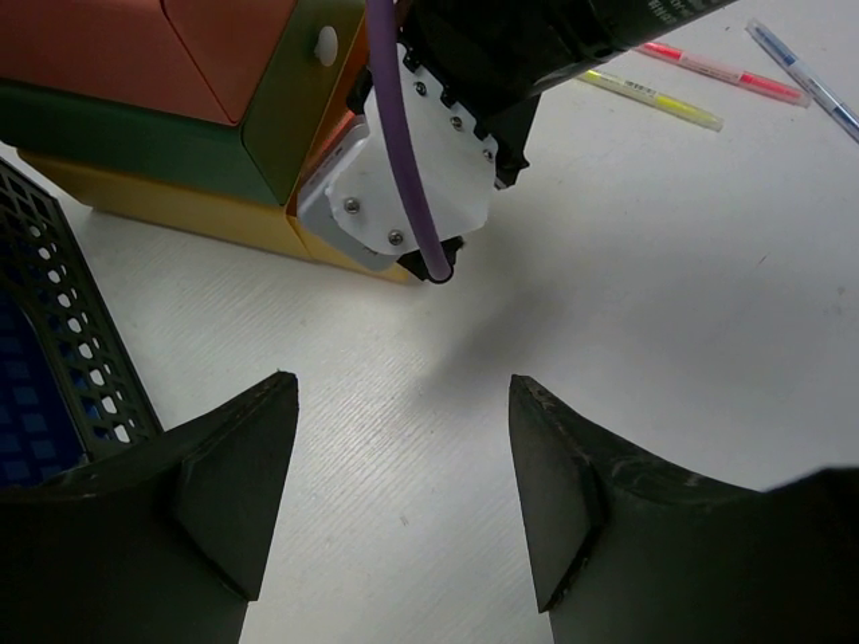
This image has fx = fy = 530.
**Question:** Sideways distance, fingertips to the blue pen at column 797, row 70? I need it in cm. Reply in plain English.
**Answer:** For the fingers to line up with the blue pen at column 797, row 70, the hand should shift 29.6 centimeters right.

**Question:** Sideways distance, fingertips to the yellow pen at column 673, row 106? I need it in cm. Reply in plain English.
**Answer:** For the fingers to line up with the yellow pen at column 673, row 106, the hand should shift 19.8 centimeters right.

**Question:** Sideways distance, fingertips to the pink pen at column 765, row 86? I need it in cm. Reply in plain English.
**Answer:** For the fingers to line up with the pink pen at column 765, row 86, the hand should shift 26.9 centimeters right.

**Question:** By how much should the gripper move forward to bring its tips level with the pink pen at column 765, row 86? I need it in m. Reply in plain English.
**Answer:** The approach-axis offset between the TCP and the pink pen at column 765, row 86 is 0.317 meters.

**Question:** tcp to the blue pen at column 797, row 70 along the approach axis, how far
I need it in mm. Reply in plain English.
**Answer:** In the pointing direction, the distance still to close between the jaws and the blue pen at column 797, row 70 is 330 millimeters.

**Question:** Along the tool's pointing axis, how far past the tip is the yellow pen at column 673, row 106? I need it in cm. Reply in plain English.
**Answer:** The remaining forward travel before the fingers are even with the yellow pen at column 673, row 106 is 30.6 centimeters.

